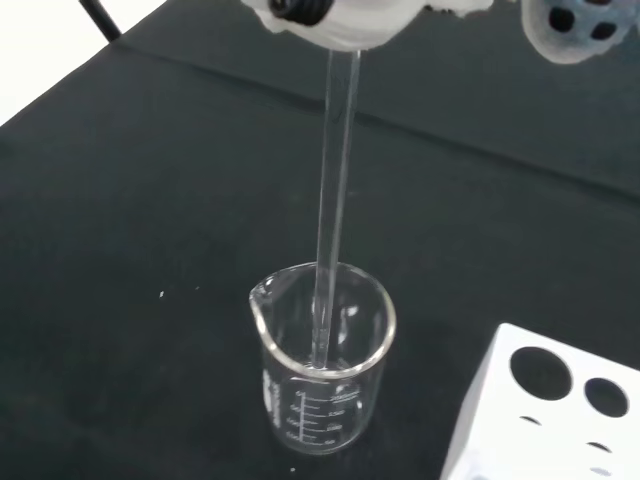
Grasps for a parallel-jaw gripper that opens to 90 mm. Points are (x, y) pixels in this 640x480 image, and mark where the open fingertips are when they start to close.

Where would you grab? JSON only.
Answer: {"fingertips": [[347, 250], [376, 399]]}

